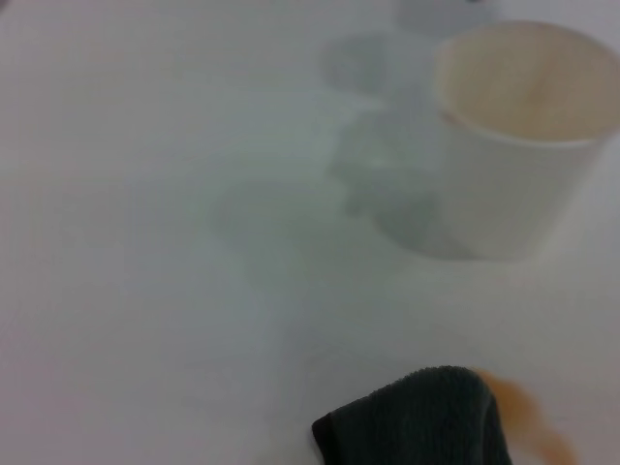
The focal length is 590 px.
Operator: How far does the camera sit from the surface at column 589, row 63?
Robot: Roughly 8.7 inches.
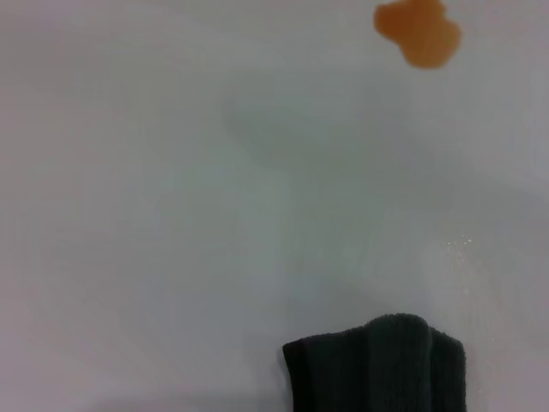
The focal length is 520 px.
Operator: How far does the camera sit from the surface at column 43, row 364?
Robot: Roughly 8.8 inches.
